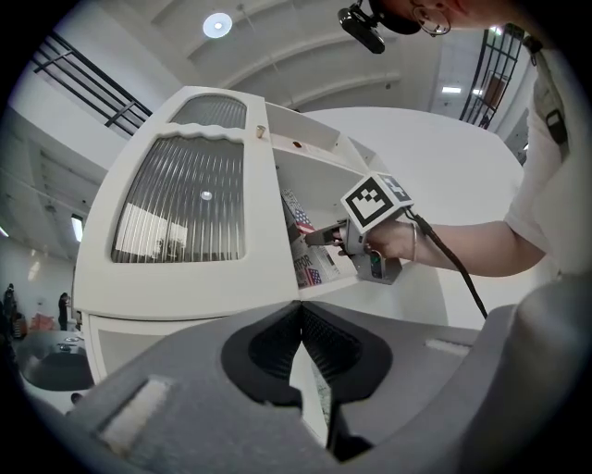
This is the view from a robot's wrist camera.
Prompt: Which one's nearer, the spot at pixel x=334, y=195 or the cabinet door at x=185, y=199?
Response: The cabinet door at x=185, y=199

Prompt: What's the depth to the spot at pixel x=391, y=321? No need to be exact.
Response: 7 centimetres

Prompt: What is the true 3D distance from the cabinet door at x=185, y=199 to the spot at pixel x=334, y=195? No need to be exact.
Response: 49 centimetres

